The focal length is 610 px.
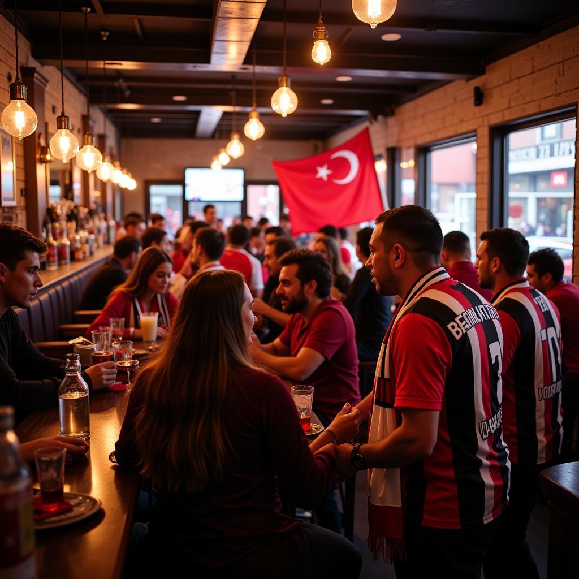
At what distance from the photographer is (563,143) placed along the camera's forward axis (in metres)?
5.50

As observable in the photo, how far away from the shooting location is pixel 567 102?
204 inches

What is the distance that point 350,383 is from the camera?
10.2 ft

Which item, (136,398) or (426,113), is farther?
(426,113)

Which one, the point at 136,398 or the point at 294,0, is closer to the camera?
the point at 136,398

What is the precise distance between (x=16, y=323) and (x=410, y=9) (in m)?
4.29

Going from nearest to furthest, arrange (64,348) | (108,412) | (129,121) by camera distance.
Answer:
1. (108,412)
2. (64,348)
3. (129,121)

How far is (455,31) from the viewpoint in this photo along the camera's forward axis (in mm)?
5719

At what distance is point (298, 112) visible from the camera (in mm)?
10414

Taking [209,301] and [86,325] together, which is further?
[86,325]

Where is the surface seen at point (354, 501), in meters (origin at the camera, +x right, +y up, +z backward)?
(0.35, -1.14, -3.29)

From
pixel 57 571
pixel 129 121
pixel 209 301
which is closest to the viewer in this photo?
pixel 57 571

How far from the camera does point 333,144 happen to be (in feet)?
44.4

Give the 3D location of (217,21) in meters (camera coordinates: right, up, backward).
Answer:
(-0.55, 2.06, -4.72)

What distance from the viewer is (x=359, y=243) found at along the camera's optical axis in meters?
5.09

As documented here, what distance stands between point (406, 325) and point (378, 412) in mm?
298

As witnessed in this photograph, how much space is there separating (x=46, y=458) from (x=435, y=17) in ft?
17.5

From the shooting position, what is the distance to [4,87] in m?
5.38

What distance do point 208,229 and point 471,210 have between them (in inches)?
151

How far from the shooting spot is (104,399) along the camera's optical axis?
8.67ft

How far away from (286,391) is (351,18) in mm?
4685

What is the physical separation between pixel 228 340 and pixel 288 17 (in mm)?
4476

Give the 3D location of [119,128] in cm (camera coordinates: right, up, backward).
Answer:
(-366, 346, -1322)
